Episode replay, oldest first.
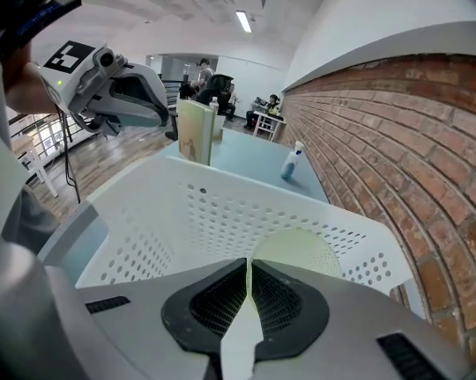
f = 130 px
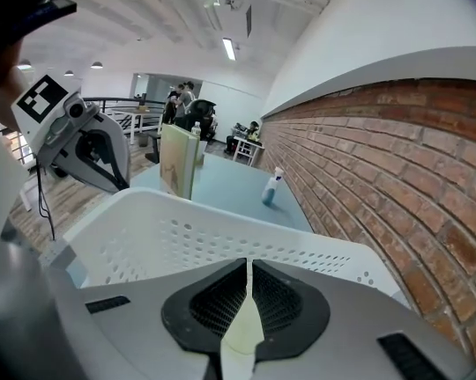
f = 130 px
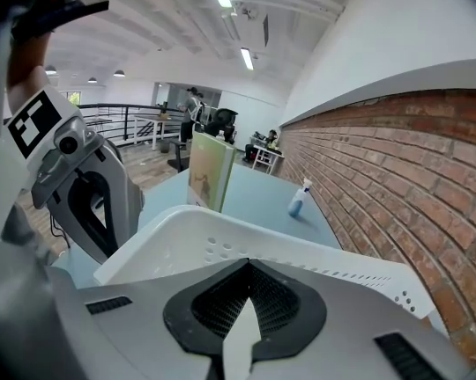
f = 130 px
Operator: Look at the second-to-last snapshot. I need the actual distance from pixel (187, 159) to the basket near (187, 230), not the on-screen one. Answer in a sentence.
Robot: I get 0.200 metres.
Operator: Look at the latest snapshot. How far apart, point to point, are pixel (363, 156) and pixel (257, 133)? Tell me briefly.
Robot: Roughly 3.911 metres in a straight line.
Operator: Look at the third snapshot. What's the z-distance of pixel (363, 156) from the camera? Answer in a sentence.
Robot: It's about 0.450 metres away.
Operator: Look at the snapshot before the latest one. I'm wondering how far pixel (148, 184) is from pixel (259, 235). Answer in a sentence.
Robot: It's about 0.501 metres.
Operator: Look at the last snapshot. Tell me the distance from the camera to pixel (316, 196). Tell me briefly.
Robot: Depth: 0.792 metres.
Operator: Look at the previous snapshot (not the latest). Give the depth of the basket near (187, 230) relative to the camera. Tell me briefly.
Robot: 0.143 metres from the camera.
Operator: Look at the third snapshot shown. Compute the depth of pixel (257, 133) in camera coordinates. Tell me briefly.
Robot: 4.003 metres.
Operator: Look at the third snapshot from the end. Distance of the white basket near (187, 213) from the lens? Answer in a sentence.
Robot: I'd estimate 0.179 metres.
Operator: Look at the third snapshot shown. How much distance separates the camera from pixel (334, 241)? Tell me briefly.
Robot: About 0.459 metres.
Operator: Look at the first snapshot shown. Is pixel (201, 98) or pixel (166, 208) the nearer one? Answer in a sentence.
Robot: Pixel (166, 208) is nearer.
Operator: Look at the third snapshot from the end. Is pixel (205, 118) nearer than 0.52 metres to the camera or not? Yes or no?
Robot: Yes
